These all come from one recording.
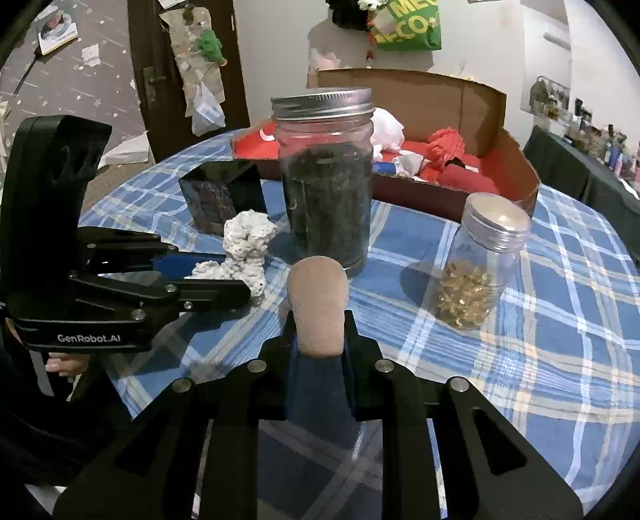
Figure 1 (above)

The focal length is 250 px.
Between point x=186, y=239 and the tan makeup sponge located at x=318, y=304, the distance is 18.9 centimeters.
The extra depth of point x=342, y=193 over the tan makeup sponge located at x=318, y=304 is 3.1 centimeters.
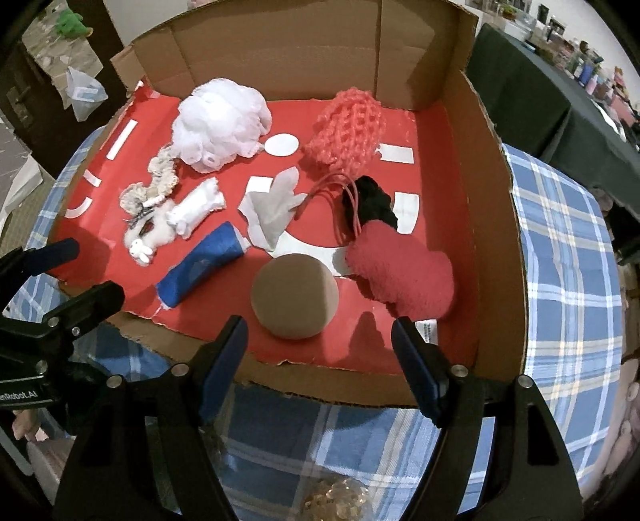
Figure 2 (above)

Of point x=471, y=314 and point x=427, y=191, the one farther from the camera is point x=427, y=191.
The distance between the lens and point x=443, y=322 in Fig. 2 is 13.3 centimeters.
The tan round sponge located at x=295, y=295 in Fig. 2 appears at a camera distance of 14.6 centimeters.
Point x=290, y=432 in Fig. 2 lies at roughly 12.6 centimeters from the camera.
